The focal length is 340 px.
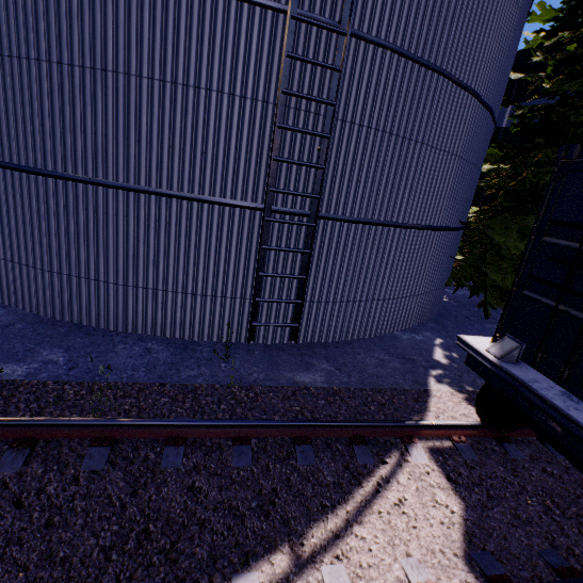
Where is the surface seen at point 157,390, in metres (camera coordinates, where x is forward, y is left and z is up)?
(5.19, 1.99, -1.48)

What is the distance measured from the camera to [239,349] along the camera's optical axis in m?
6.90

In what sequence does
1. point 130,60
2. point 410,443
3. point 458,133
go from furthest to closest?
point 458,133, point 130,60, point 410,443

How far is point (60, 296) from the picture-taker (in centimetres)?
684

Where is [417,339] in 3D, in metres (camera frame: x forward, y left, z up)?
(8.70, -3.26, -1.23)

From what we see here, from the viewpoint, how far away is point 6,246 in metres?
6.84

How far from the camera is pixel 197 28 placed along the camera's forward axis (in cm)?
531

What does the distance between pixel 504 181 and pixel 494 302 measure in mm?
4110

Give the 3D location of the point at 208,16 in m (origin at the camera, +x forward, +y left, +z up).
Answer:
(5.27, 1.27, 4.25)

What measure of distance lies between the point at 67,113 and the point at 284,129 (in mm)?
3613

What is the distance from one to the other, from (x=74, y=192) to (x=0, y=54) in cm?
238

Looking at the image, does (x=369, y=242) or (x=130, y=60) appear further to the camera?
(x=369, y=242)

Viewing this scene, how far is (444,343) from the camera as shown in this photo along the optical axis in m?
8.70

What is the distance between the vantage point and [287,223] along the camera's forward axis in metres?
6.16

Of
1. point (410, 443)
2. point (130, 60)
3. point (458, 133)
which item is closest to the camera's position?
point (410, 443)

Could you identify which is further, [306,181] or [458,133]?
[458,133]

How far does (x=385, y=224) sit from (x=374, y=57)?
3.08 metres

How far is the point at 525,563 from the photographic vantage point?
3.31 m

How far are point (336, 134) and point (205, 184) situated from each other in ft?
8.40

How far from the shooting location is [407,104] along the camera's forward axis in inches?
260

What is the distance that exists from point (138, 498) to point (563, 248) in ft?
17.7

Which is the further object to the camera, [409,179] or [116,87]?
[409,179]

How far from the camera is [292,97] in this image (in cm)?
580
